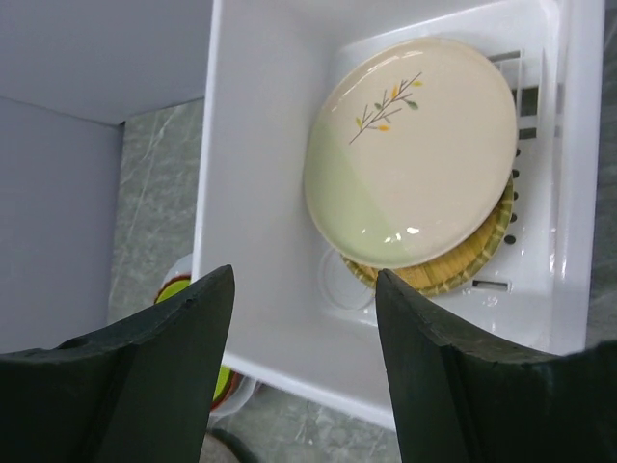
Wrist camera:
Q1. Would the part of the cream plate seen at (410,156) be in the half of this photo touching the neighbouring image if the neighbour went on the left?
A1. no

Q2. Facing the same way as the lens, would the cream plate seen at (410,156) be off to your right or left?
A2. right

